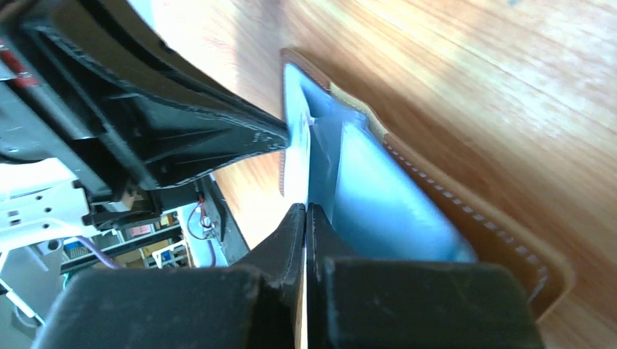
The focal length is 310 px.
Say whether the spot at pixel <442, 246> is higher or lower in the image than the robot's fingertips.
lower
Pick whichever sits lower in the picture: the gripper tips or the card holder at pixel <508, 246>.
the card holder at pixel <508, 246>
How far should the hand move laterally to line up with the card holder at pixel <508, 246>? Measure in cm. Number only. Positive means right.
6.6
